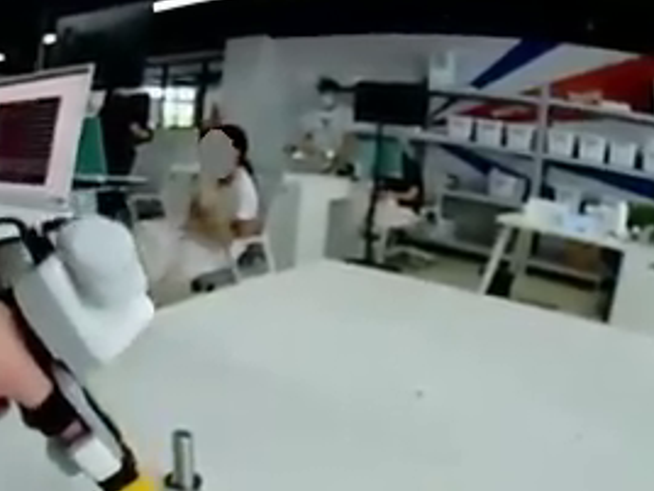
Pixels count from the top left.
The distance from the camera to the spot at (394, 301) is 3.5 ft.
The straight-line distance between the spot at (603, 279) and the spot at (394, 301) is 13.2 ft.
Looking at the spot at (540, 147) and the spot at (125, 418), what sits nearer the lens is the spot at (125, 418).
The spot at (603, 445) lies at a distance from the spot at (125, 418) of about 1.9 ft.
